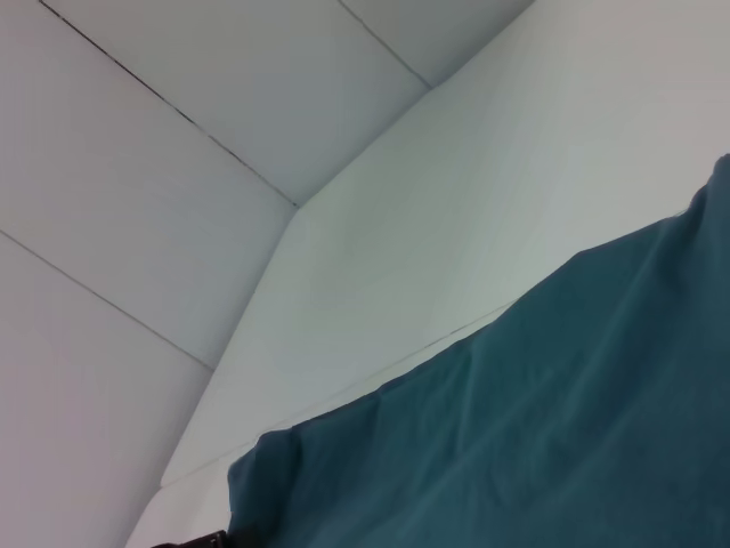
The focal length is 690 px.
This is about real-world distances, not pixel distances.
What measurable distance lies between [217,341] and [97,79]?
47.6 centimetres

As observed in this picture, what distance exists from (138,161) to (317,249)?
1.193 ft

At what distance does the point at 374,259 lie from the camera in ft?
2.65

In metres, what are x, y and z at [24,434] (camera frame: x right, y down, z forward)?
(-0.455, 0.207, 0.916)

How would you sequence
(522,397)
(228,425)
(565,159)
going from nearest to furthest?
(522,397) → (565,159) → (228,425)

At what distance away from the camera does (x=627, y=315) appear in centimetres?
38.7

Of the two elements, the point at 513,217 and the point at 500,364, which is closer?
the point at 500,364

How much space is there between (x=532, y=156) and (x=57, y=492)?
2.428ft

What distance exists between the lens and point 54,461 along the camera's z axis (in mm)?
929

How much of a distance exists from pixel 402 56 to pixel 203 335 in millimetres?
542

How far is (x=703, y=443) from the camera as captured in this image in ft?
0.98

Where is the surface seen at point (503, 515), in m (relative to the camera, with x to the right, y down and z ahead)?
(0.072, 0.130, 0.379)

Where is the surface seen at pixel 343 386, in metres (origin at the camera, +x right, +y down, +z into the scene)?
(-0.026, 0.104, 0.654)

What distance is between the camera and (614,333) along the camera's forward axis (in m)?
0.39

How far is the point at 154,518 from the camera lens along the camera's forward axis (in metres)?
0.88

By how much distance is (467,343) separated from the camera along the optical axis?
0.52 m

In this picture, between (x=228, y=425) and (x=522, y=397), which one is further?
(x=228, y=425)

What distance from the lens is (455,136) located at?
0.85 metres

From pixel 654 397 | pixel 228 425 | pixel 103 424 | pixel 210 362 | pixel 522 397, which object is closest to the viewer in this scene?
pixel 654 397

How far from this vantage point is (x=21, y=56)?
3.550 feet

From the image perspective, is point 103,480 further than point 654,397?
Yes

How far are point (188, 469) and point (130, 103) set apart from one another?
635 mm

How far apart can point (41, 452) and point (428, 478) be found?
2.209 ft
